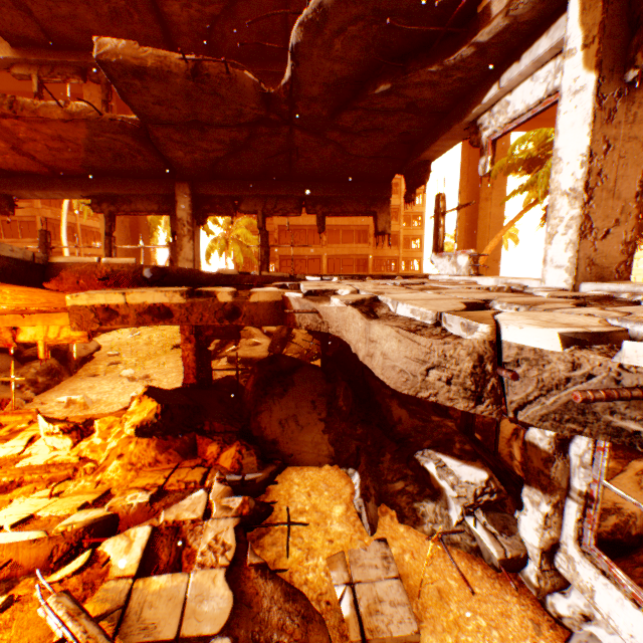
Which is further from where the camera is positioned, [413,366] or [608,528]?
[608,528]

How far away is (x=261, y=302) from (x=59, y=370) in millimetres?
10353

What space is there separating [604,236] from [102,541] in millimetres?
6364

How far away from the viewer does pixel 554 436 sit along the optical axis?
10.6ft

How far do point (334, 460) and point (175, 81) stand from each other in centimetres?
612

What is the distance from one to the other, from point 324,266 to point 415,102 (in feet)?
95.1

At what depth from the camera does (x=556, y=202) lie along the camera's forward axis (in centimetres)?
312

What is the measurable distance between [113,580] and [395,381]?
12.8ft

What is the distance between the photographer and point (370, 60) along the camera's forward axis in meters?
4.27

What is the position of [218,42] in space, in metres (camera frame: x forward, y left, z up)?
(7.20, 2.31, 6.24)

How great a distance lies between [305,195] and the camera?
786cm

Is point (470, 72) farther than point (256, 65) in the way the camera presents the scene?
No

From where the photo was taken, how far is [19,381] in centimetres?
895

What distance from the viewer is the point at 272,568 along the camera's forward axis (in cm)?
369

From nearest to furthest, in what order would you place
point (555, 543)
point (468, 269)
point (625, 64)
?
point (625, 64) < point (555, 543) < point (468, 269)

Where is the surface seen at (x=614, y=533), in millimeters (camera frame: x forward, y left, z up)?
(3523, -3210, -2329)

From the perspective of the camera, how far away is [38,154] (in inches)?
247

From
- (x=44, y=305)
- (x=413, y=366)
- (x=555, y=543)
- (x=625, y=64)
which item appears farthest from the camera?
(x=44, y=305)

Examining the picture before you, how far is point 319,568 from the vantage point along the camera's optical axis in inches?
145

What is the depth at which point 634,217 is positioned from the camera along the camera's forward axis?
115 inches

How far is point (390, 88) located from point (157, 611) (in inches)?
262

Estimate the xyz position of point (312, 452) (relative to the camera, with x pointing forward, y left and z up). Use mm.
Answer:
(5461, 145, -2227)

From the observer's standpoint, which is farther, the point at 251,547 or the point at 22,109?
the point at 22,109
